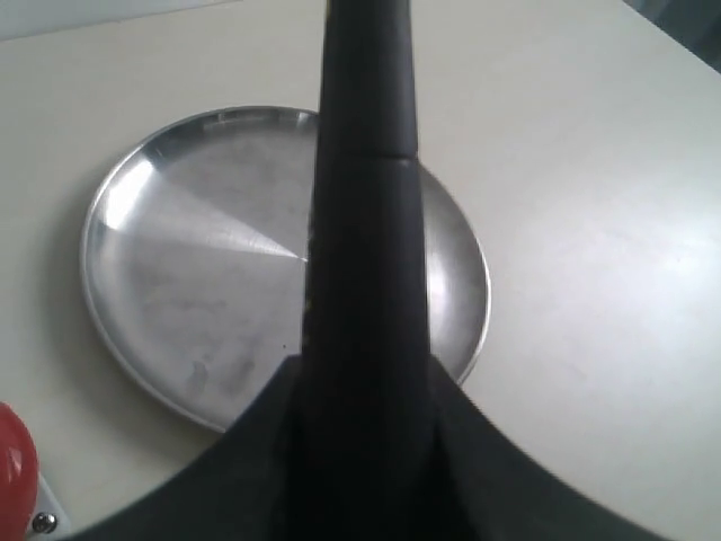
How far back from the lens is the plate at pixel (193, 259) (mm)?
It's 350 millimeters away.
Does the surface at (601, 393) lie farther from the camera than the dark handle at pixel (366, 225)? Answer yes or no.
Yes
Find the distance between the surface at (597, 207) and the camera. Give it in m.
The camera is 0.485 meters from the surface at (597, 207).
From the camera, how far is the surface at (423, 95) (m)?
Roughly 0.517 meters from the viewpoint.
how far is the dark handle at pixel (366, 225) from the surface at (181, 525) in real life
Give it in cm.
The distance is about 5.3 centimeters.
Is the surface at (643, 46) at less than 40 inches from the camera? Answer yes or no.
Yes
